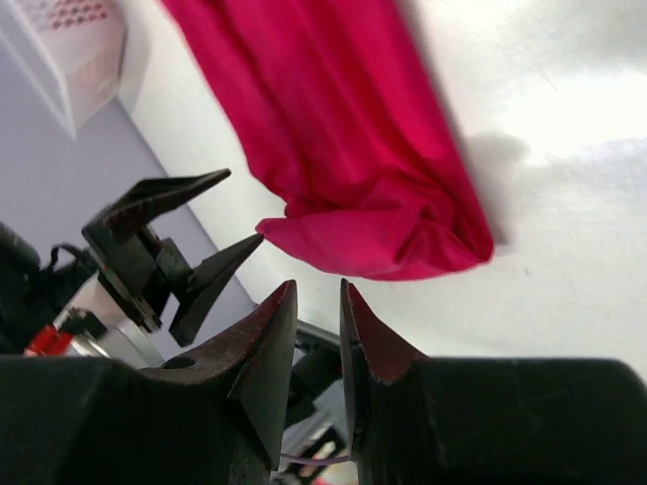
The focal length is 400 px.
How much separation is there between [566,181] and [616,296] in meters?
0.067

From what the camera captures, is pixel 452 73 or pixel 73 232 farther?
pixel 73 232

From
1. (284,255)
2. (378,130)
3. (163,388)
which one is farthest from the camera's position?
(284,255)

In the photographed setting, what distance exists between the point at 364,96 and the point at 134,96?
0.559 metres

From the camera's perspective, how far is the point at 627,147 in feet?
0.507

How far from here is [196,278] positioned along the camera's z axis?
0.356 m

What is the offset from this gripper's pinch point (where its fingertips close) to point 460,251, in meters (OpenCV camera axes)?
(0.078, -0.013, 0.074)

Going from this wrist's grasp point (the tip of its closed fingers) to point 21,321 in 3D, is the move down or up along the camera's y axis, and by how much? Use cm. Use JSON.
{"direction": "down", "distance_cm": 4.4}

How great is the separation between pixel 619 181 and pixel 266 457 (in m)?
0.171

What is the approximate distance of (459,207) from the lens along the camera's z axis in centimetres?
22.8

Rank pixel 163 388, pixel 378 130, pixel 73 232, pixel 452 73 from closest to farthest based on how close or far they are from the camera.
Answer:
1. pixel 163 388
2. pixel 452 73
3. pixel 378 130
4. pixel 73 232

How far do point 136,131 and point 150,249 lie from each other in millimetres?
537

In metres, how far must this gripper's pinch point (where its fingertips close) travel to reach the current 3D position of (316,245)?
0.157

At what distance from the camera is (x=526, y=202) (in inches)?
8.04

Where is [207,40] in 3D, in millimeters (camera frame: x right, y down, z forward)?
(-105, -169, 332)

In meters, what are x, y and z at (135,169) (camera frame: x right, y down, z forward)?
(-0.386, -0.141, 0.778)

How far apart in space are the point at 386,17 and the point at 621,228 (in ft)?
0.486

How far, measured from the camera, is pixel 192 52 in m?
0.355

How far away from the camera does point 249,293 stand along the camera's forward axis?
0.876 metres

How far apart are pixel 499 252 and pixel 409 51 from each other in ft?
0.413

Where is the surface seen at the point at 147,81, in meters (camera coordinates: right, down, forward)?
(-0.258, -0.222, 0.549)

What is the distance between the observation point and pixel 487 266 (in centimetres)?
25.4

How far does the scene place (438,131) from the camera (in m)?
0.213

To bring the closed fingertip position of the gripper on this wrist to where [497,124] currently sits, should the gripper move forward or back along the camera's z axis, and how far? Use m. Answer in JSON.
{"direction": "forward", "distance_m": 0.042}

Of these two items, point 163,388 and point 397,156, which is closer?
point 163,388

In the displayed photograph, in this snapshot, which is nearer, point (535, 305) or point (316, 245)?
point (535, 305)

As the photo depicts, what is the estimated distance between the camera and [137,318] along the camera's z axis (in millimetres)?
294
